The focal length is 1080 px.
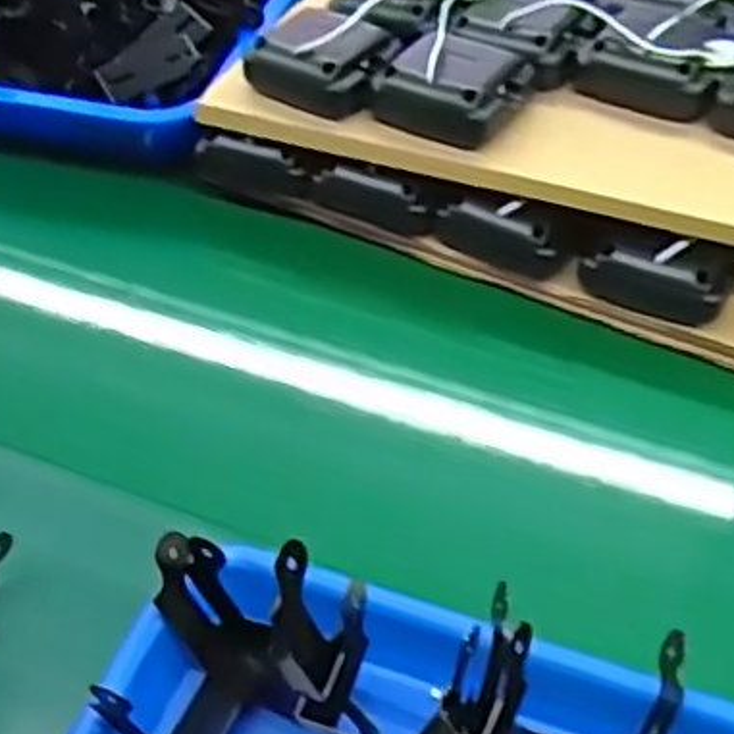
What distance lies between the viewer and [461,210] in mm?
562

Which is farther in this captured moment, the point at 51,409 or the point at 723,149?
the point at 51,409

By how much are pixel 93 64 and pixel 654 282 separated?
339mm

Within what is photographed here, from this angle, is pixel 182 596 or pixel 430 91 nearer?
pixel 182 596

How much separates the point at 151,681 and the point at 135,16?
16.41 inches

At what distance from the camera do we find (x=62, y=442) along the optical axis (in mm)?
785

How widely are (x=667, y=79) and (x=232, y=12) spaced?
0.270m

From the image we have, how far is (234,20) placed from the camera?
0.666 m

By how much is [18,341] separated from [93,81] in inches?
8.97

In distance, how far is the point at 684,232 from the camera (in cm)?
52.8

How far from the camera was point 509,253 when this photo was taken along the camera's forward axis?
56.1 centimetres

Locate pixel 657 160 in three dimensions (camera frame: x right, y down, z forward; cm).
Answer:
(14.7, -10.5, 55.9)

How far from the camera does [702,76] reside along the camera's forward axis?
1.833ft

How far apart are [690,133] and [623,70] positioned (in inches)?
1.89

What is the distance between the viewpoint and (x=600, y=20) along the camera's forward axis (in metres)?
0.589

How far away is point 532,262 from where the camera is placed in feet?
1.834

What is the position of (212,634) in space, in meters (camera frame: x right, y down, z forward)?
(-0.059, 0.103, 0.408)

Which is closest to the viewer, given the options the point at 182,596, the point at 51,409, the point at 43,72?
the point at 182,596

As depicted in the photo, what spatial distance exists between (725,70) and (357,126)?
0.189 meters

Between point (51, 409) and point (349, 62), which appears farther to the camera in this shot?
point (51, 409)

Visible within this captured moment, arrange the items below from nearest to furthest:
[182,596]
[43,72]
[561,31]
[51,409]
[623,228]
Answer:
[182,596]
[623,228]
[561,31]
[43,72]
[51,409]

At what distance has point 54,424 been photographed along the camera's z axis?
2.556 feet

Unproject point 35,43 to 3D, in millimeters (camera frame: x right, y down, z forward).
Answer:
(-211, -205, 684)
